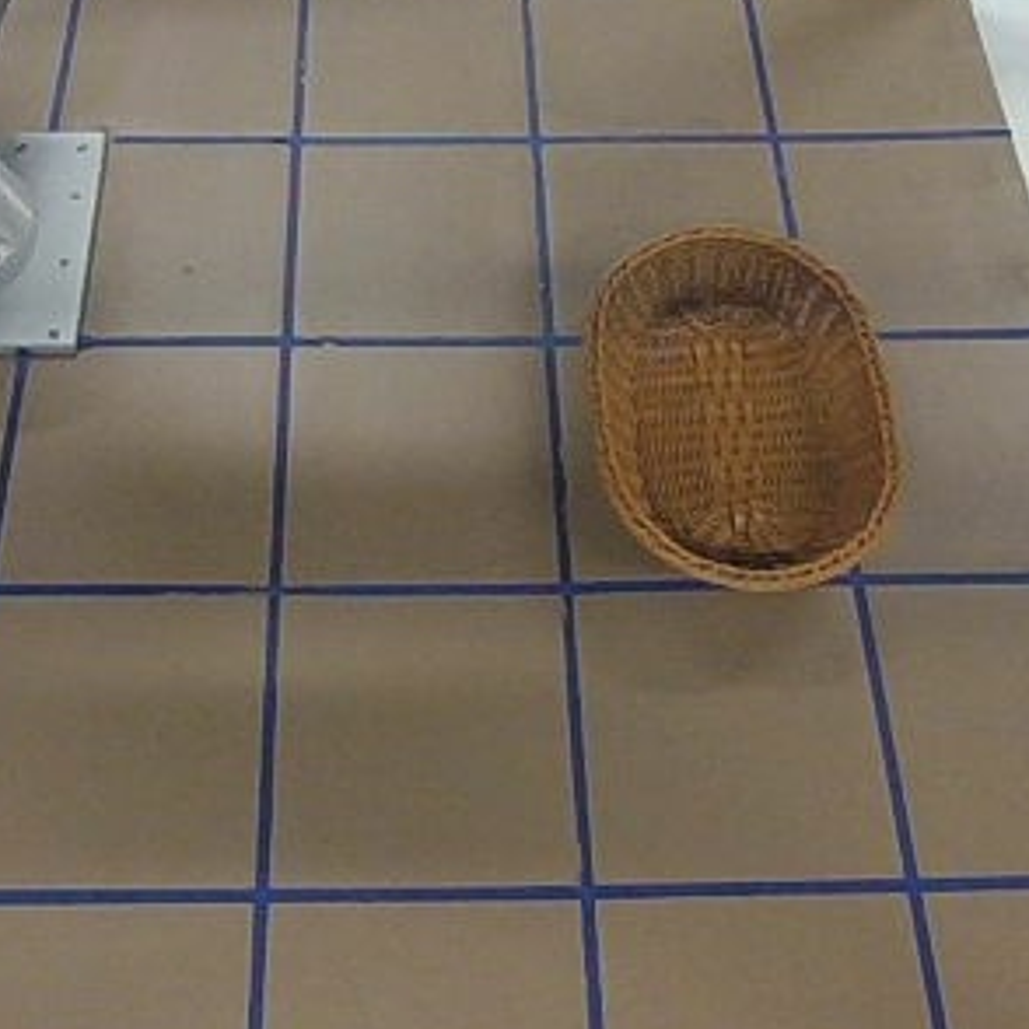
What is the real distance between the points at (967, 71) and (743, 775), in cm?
79.8
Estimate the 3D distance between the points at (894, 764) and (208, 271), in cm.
73.3
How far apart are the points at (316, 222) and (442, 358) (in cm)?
19.8
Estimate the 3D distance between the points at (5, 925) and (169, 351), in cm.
49.7
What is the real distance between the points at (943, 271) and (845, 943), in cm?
61.9
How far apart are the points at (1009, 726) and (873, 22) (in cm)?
76.0
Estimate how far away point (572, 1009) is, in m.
0.907
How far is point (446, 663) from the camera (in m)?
1.032
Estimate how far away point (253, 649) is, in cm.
103.7
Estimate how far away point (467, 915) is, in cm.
93.7
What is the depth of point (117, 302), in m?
1.208
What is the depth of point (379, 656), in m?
1.034
